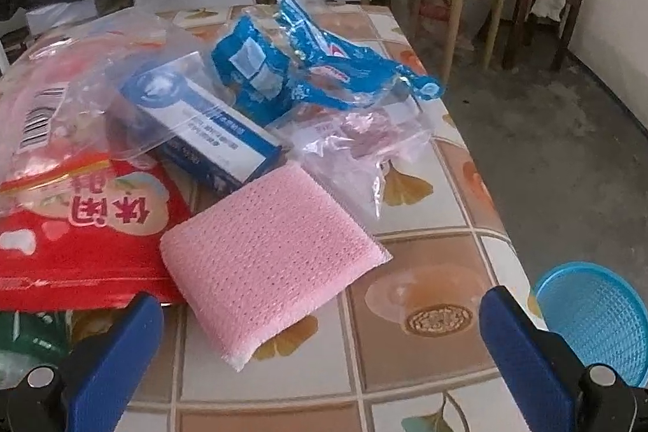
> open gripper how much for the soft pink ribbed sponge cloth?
10 centimeters
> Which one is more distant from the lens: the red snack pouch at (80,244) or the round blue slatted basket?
the round blue slatted basket
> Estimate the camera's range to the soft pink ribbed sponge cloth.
20 centimeters
